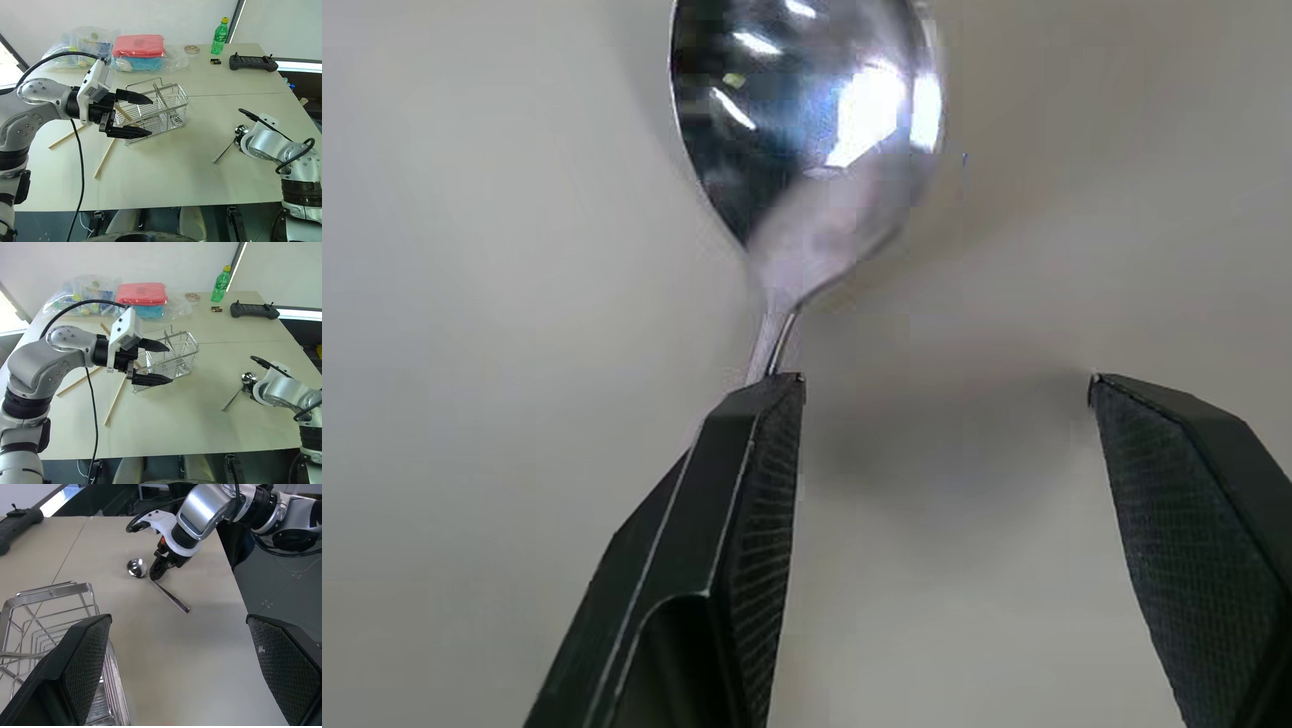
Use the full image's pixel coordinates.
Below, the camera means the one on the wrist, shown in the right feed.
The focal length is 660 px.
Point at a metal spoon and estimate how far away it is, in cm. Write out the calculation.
Location: (798, 98)
Edge pixels: (694, 170), (945, 99)
Span in the image = sqrt((945 - 694)**2 + (170 - 99)**2) = 261 px
True span ~ 3.8 cm
Distance from the camera = focal length * true span / span in the image = 660 * 3.8 / 261 = 9.6 cm
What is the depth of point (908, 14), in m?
0.086
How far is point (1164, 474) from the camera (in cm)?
7.8
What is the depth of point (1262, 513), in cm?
6.3
